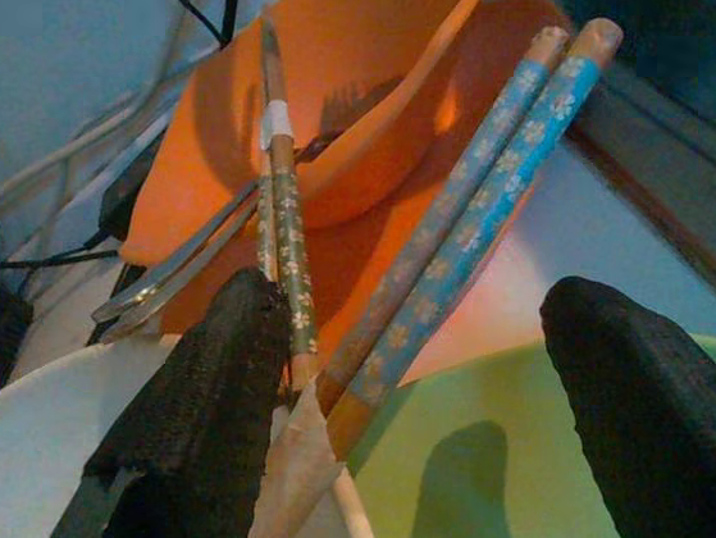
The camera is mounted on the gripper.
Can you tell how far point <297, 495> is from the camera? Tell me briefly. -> 9.1 cm.
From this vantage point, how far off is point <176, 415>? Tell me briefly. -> Estimated at 6.6 cm.
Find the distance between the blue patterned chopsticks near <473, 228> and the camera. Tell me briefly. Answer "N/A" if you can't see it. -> About 9.1 cm from the camera.
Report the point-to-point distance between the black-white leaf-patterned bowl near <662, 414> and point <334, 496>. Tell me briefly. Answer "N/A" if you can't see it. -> N/A
